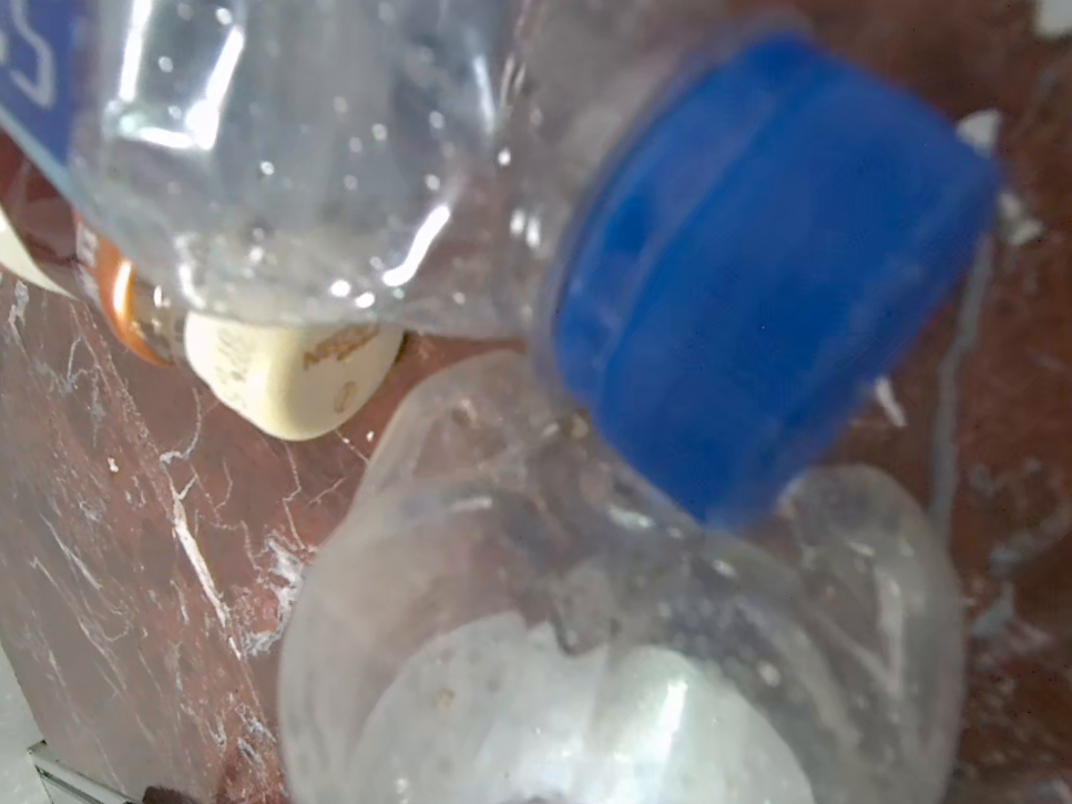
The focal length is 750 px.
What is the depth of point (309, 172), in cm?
5.7
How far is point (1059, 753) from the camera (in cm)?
8.4
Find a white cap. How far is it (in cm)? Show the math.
Position in the image: (292, 382)
Edge pixels: (197, 374), (377, 387)
Apparent size = sqrt((377 - 197)^2 + (387 - 374)^2) = 180 px
Physical size: about 2.8 cm
Distance from the camera = focal length * physical size / apparent size = 750 * 2.8 / 180 = 11.7 cm
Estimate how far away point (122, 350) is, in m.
0.218
